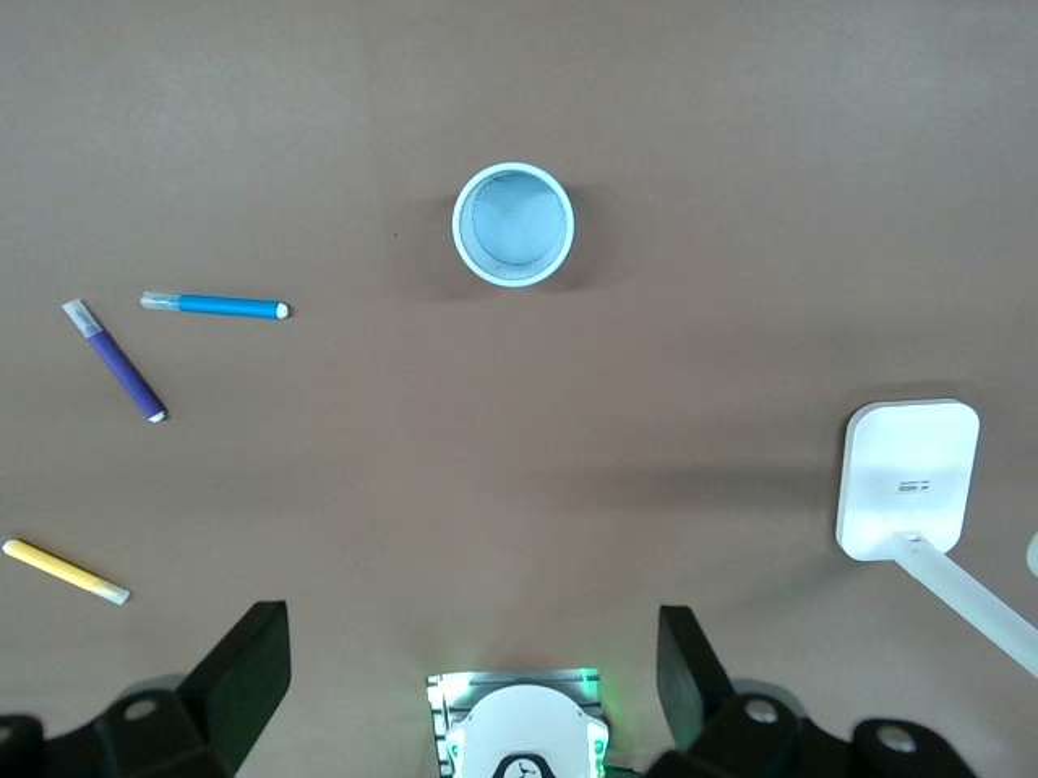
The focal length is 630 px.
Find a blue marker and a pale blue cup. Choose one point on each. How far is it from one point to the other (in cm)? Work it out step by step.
Blue marker: at (188, 303), depth ≈ 58.1 cm
Pale blue cup: at (513, 211), depth ≈ 54.7 cm
Difference across the image ≈ 31.2 cm
Depth difference = 58.1 − 54.7 = 3.4 cm
Total distance = √(difference across the image² + depth difference²) = √(31.2² + 3.4²) = 31.4 cm
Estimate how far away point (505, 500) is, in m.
0.65
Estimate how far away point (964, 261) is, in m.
0.56
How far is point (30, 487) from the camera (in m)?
0.65
